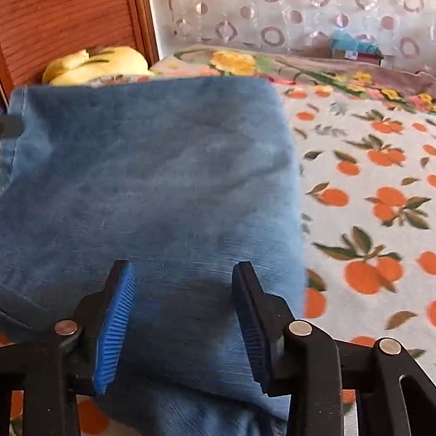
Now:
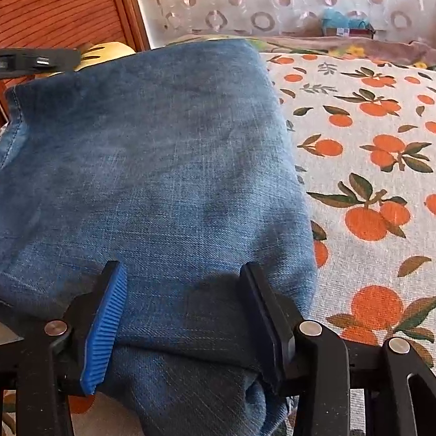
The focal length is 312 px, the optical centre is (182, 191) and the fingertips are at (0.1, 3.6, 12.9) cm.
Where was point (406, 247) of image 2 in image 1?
[396, 302]
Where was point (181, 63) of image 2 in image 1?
[202, 98]
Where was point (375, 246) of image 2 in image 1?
[368, 300]
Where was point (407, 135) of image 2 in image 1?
[409, 189]
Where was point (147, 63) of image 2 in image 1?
[168, 92]
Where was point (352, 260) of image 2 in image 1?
[347, 312]
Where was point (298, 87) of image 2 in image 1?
[309, 128]
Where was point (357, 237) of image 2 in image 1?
[353, 290]
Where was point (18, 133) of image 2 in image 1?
[26, 143]
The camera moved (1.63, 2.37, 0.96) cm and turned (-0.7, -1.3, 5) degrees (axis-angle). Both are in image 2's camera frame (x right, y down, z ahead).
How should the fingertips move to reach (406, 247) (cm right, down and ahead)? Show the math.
In image 1: (396, 302)
Lens distortion: too large to triangulate
Estimated depth ≈ 13.7 cm
Right of the camera ≈ 12.3 cm
Down from the camera ≈ 3.0 cm
From the fingertips = (right, down, depth) − fingertips = (12.3, 3.0, 13.7) − (0.1, 3.6, 12.9) = (12.2, -0.6, 0.8) cm
Would closing now pinch that exact spot? no
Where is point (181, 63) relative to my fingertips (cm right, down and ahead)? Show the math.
In image 1: (202, 98)
Lens distortion: too large to triangulate
Estimated depth ≈ 24.2 cm
Right of the camera ≈ -0.1 cm
Down from the camera ≈ -10.6 cm
From the fingertips = (right, down, depth) − fingertips = (-0.1, -10.6, 24.2) − (0.1, 3.6, 12.9) = (-0.2, -14.2, 11.3) cm
Would closing now pinch that exact spot? no
